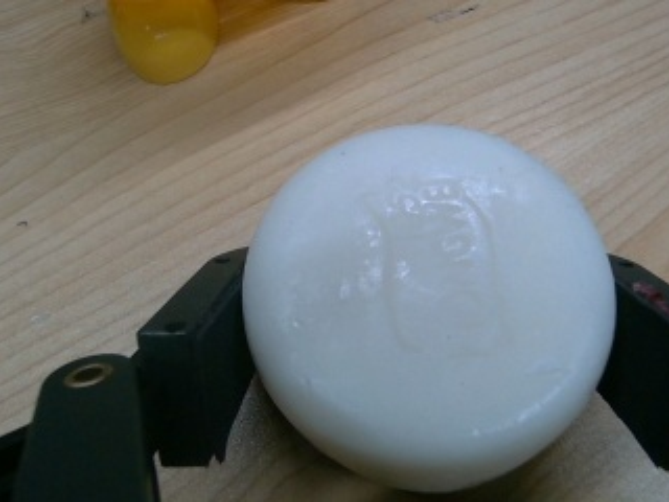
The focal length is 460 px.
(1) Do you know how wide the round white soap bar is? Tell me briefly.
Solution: Best guess: 0.060 m.
